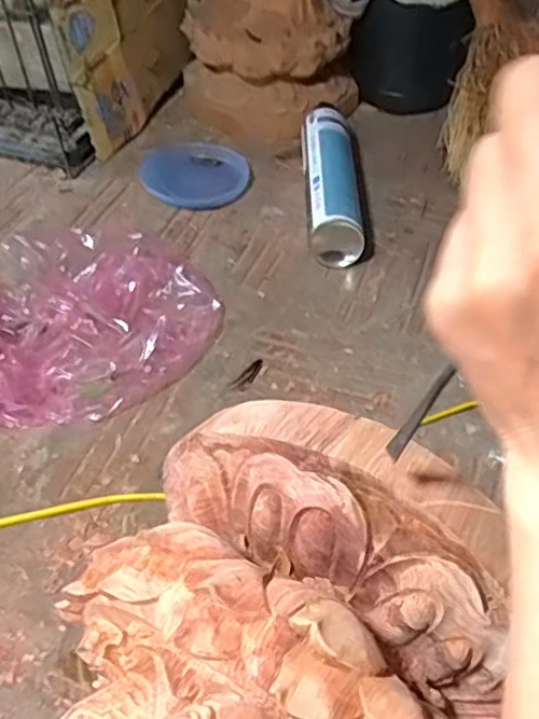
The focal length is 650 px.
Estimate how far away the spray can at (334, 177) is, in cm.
81.0
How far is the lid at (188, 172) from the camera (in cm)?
85.5
